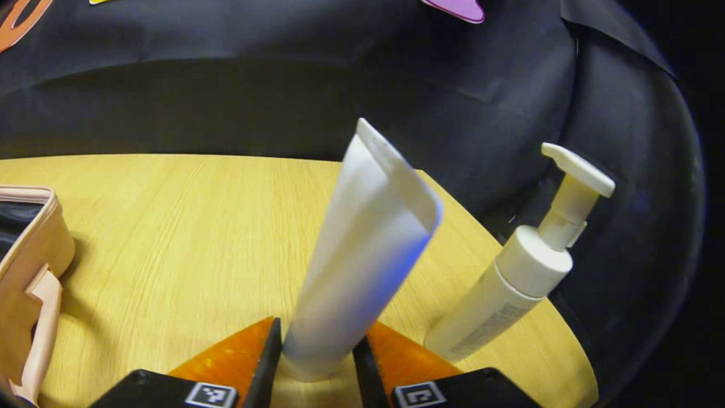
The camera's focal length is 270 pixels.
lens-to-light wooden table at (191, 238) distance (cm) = 20.7
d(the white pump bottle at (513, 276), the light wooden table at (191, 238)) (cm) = 25.4
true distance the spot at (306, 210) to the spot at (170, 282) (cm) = 17.3
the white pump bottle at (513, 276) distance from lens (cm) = 11.5
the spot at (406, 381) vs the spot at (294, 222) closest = spot at (406, 381)
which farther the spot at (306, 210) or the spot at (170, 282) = spot at (306, 210)
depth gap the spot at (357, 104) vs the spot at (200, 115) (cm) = 7.2
